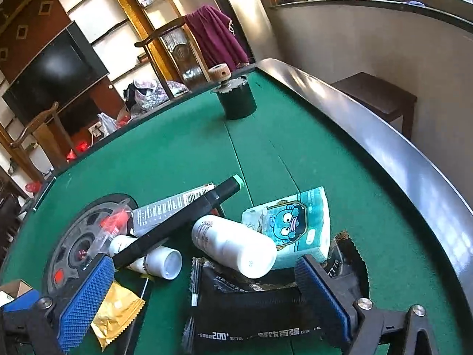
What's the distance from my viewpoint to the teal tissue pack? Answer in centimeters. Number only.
15.1
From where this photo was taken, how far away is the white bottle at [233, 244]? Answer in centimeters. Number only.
14.4
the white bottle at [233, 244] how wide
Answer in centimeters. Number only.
3.1
